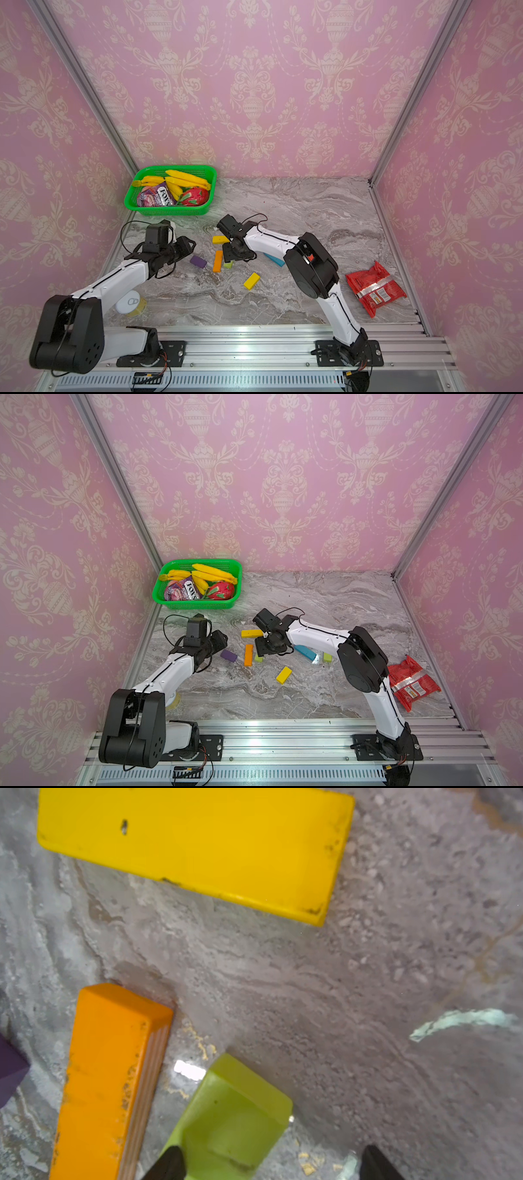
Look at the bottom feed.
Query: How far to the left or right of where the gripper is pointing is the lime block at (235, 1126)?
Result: 1.1 centimetres to the left.
